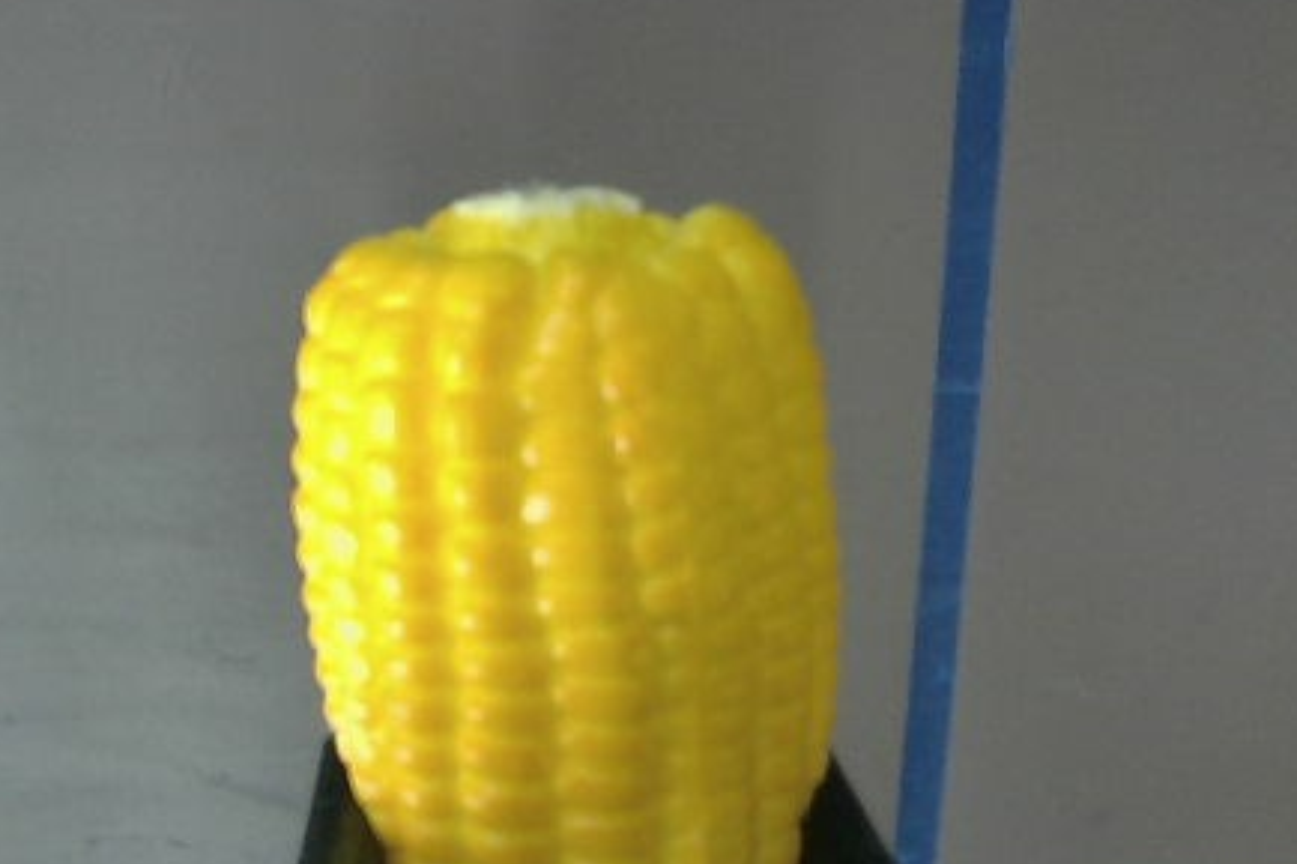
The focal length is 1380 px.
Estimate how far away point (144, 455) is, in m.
0.28
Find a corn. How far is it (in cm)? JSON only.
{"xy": [569, 554], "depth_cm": 11.7}
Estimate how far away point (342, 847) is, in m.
0.13
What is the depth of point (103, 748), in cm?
29.2
